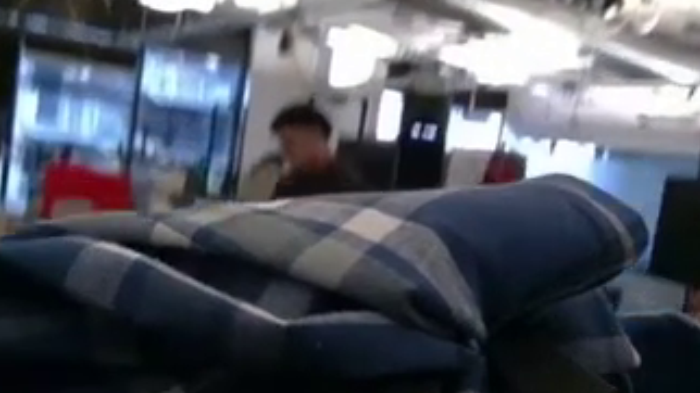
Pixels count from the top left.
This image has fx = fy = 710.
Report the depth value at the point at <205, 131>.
roughly 4.54 m
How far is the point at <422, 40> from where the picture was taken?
roughly 4.67 m
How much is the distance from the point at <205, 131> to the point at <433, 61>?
roughly 1.55 m
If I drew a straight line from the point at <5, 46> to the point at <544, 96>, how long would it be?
roughly 3.38 m
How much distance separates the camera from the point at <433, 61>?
roughly 4.67 m
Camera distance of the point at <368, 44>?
roughly 4.69 m
